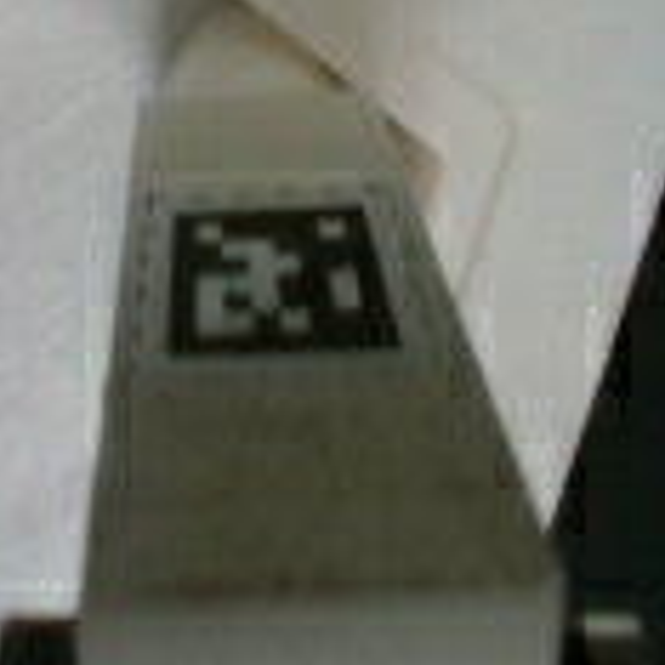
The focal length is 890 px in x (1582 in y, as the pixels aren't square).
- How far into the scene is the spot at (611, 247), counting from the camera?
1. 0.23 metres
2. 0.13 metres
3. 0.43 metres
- 2
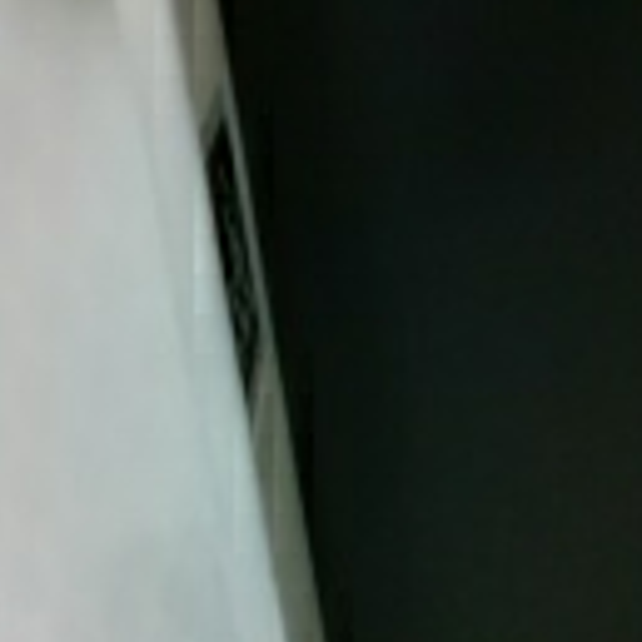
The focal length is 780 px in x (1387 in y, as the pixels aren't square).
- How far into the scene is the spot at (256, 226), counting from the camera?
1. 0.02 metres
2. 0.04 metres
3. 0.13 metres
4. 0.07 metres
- 3
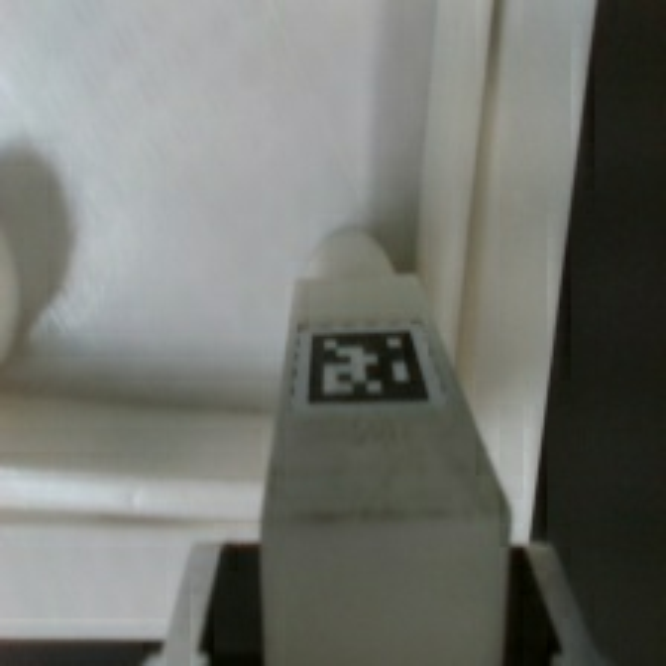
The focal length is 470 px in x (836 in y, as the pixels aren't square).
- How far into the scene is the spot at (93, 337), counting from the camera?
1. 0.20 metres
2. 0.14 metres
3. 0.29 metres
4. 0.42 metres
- 2
